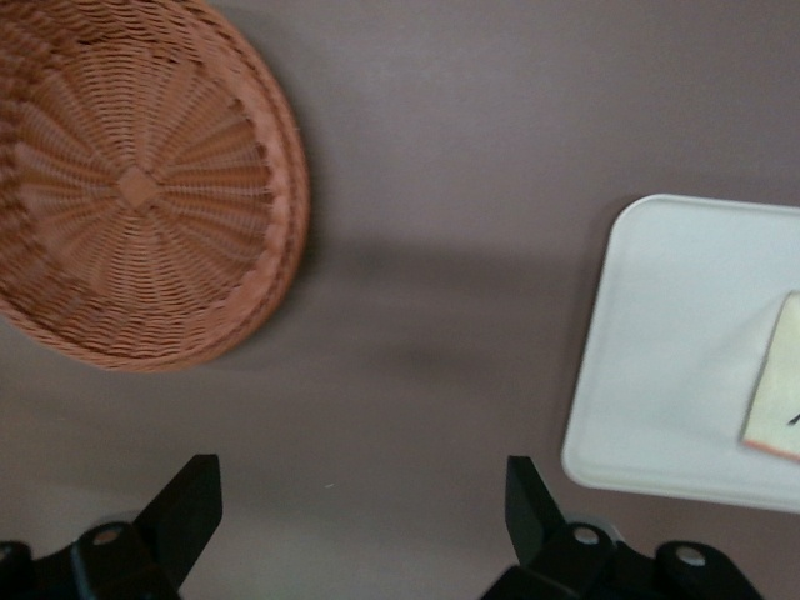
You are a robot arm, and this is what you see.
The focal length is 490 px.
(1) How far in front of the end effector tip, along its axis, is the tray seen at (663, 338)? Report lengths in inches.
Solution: 10 inches
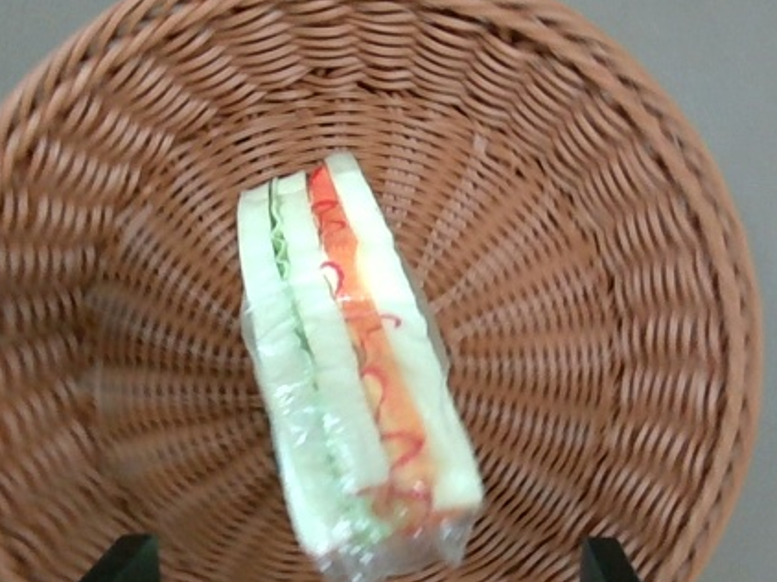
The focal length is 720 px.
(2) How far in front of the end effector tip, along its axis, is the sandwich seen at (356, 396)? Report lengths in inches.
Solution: 1 inch
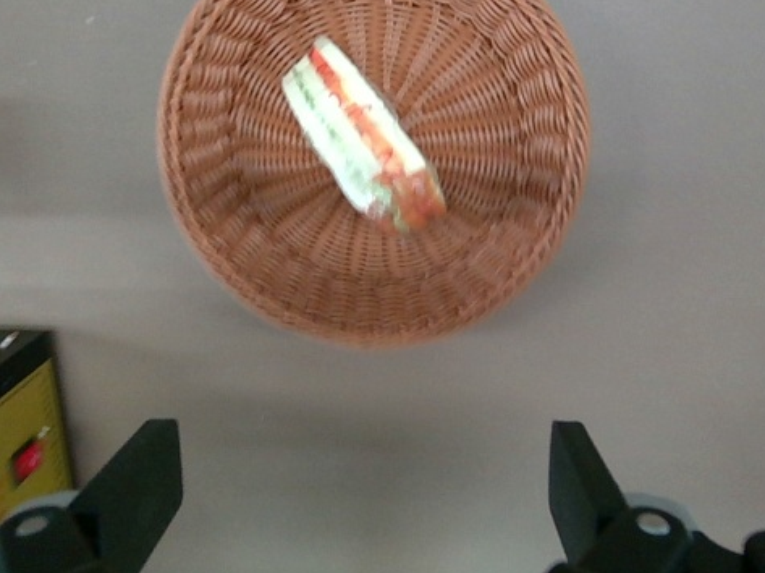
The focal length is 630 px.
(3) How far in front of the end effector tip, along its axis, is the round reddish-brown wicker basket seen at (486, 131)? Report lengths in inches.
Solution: 12 inches
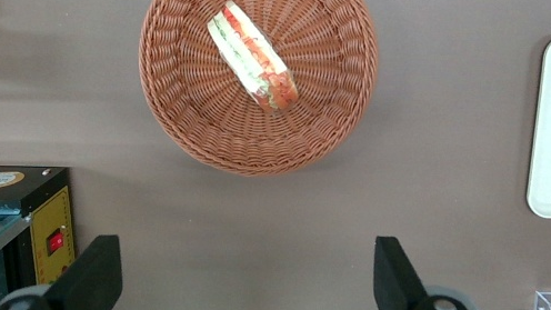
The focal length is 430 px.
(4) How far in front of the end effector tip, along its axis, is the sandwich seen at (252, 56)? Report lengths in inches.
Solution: 13 inches
